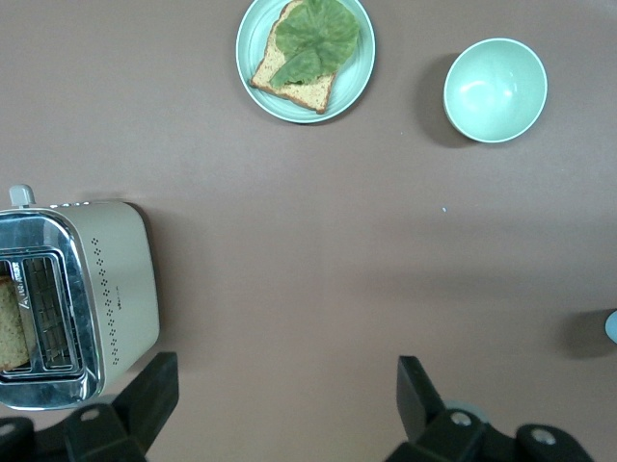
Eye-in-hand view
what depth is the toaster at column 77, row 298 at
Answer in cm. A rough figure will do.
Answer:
44 cm
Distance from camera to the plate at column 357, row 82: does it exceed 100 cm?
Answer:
No
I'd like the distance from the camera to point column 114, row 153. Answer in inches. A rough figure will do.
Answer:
23 in
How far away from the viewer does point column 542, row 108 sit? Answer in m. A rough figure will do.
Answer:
0.50 m
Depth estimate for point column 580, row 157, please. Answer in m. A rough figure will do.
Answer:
0.55 m
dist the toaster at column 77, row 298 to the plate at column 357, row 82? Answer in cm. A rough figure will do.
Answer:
46 cm
